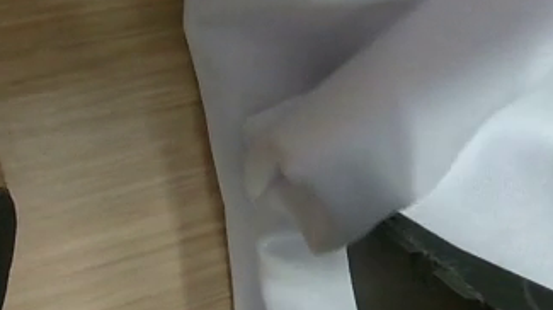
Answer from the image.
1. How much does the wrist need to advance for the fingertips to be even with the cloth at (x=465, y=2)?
2.0 centimetres in the pointing direction.
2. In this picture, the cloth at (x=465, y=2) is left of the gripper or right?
My answer: right.
